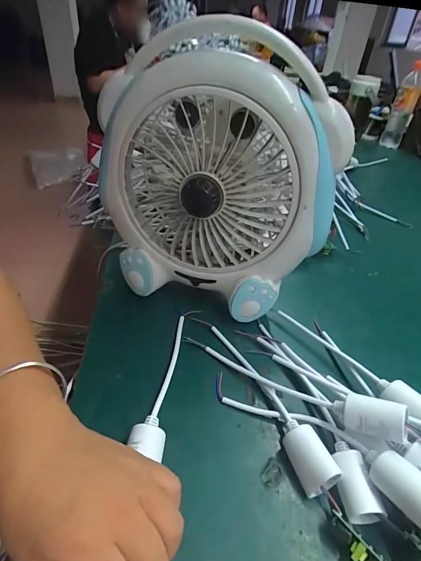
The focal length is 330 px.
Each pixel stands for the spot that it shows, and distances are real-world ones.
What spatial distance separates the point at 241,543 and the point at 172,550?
0.193 feet

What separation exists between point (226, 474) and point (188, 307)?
0.624 feet

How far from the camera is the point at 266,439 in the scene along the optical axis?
11.19 inches

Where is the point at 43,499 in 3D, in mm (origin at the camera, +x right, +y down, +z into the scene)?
(-91, 119, 178)

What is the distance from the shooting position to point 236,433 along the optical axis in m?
0.286

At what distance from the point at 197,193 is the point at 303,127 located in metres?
0.107

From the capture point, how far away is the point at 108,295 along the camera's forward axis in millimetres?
413

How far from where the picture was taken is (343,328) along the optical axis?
399 mm

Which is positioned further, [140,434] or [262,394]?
[262,394]

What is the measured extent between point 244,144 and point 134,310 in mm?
226

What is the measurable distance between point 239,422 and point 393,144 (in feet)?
3.546

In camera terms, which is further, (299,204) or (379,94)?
(379,94)

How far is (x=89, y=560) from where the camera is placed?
162 millimetres

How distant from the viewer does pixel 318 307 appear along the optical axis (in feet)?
1.400

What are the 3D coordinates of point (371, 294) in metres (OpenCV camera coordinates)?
(0.218, 0.019, 0.442)

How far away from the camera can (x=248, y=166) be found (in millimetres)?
299

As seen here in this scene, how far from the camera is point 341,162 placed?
29.8 cm

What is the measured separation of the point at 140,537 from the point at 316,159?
0.296 meters

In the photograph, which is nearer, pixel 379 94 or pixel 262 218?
pixel 262 218

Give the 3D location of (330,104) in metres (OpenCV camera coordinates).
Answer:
(0.100, -0.147, 0.273)

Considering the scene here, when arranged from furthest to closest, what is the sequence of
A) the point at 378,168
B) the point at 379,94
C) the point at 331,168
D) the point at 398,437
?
the point at 379,94
the point at 378,168
the point at 331,168
the point at 398,437

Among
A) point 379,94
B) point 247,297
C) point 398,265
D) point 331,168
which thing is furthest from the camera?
point 379,94

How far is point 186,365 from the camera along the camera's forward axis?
33.6cm
